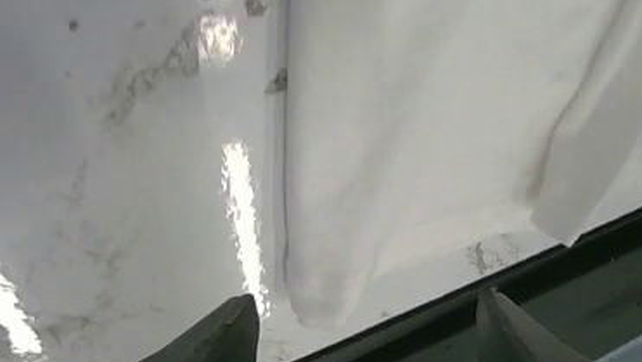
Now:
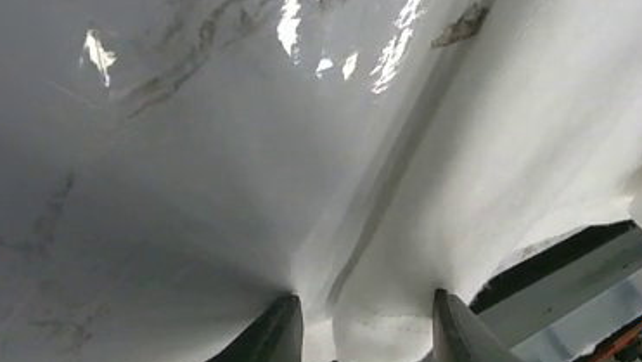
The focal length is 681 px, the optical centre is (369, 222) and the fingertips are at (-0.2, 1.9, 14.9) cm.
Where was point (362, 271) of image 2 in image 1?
[292, 250]
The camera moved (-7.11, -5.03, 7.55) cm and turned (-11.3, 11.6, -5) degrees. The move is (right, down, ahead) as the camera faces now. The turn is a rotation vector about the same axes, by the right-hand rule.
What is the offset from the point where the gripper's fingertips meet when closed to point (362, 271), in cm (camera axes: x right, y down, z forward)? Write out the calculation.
Same point in image 1: (292, 250)
Lens distortion: small
Without the rotation = (292, 250) rotated by (11.3, -11.6, 5) degrees = (149, 99)
Parallax in x = 149 - 362 = -213 px
Pixels from centre = 149 - 369 = -220 px
Depth = (focal length × move right - pixels from centre × move ahead) / parallax = (681 × (-7.11) - (-220) × 7.55) / (-213) = (-4841.91 - (-1661)) / (-213) = -3180.91 / (-213) = 14.9 cm
Right of the camera = (x - centre x) × depth / focal length = (362 - 369) × 14.9 / 681 = -0.2 cm
Down from the camera = (y - centre y) × depth / focal length = (271 - 222) × 14.9 / 681 = 1.1 cm
From the fingertips = (right, down, depth) - fingertips = (-0.2, 1.1, 14.9) - (-0.2, 1.9, 14.9) = (0.0, -0.8, 0.0) cm
Between the fingers? maybe
